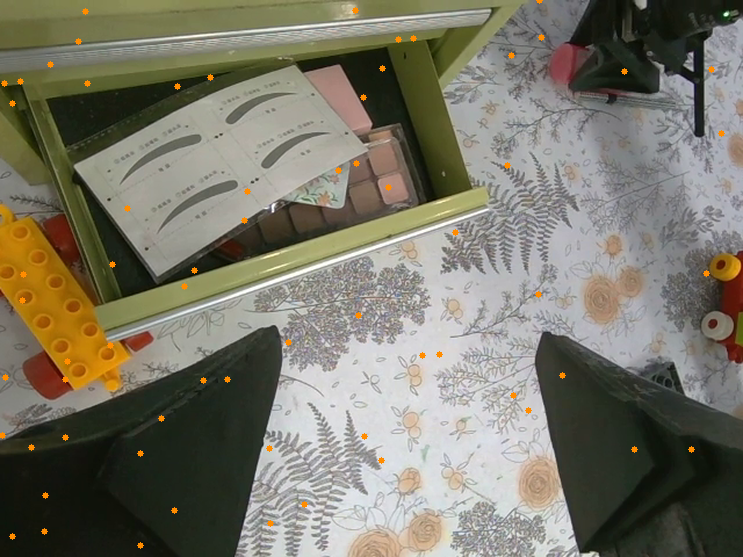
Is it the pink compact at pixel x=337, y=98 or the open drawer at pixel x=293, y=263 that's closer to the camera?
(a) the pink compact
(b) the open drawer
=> b
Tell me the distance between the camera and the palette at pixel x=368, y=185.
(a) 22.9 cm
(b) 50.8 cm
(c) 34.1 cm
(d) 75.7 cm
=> c
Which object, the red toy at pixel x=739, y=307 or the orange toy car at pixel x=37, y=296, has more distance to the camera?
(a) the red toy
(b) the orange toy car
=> a
